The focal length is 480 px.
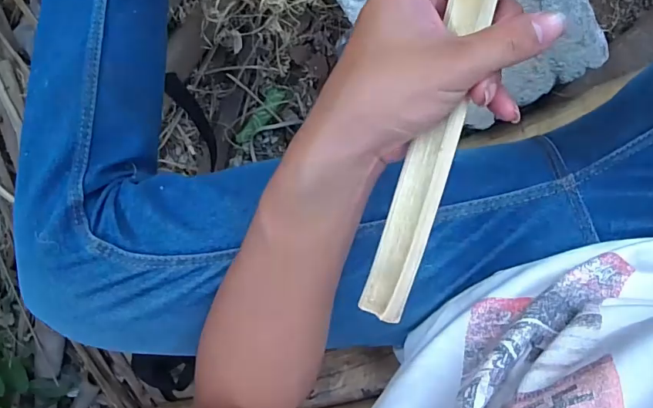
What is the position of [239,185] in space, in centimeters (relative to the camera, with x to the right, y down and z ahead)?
(-6.1, -1.2, 32.8)

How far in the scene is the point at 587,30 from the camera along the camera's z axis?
1.167 ft

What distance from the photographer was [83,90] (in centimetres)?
31.3

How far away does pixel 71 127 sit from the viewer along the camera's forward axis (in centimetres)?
31.3

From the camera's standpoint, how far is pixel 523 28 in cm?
18.7

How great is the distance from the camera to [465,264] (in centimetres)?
33.4

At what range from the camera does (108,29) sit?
12.42 inches

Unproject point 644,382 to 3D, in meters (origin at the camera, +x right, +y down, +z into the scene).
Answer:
(0.140, 0.086, 0.170)

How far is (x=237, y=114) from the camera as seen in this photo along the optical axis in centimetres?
56.7

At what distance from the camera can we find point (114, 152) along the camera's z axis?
1.097 ft

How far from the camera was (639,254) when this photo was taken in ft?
0.838

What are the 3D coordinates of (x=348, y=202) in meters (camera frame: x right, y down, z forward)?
(0.011, -0.001, 0.242)
